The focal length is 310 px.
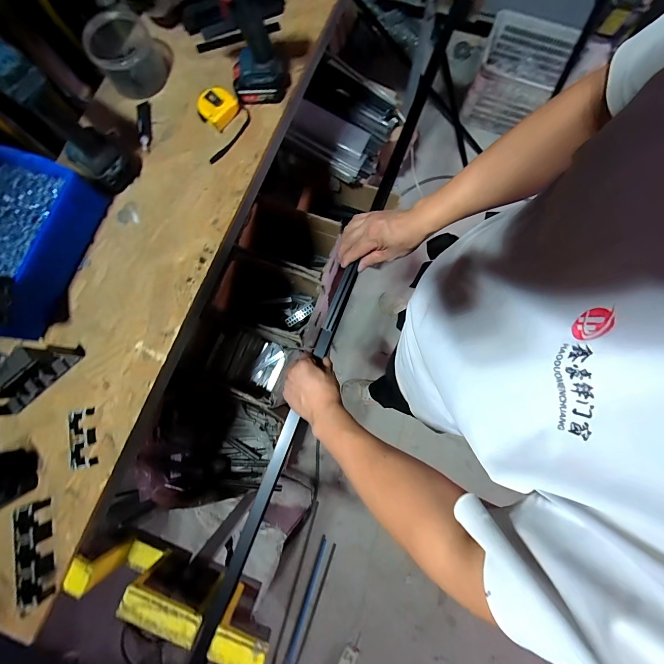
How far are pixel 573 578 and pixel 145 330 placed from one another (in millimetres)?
609

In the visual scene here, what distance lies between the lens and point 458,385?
28.3cm

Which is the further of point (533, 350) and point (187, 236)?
point (187, 236)

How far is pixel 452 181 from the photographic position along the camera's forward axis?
459mm

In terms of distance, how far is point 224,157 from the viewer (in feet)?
1.954

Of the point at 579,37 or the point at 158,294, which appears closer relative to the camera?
the point at 158,294

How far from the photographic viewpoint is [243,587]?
0.565 m

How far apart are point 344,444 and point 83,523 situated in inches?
17.93

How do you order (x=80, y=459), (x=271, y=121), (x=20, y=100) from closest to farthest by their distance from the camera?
(x=20, y=100) < (x=80, y=459) < (x=271, y=121)

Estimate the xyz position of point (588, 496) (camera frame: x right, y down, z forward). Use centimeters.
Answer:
(14.1, 9.0, 16.9)

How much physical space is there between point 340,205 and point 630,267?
121.5 cm

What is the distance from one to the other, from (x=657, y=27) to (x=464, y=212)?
0.757 feet

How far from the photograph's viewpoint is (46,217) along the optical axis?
51.9cm

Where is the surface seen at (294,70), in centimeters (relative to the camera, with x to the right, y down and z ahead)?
(-7.4, -52.1, 61.2)

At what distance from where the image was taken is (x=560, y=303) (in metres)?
0.216

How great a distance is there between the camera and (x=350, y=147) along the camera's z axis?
1.066 metres

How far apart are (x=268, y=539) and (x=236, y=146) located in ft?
3.757

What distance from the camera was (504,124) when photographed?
155.9cm

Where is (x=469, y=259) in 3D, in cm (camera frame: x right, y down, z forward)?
(15.9, -8.4, 35.6)

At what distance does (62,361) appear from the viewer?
0.522m

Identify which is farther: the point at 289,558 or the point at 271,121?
the point at 289,558

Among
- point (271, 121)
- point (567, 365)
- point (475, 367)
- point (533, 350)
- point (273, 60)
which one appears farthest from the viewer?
point (271, 121)

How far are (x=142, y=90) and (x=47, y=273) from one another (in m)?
0.417
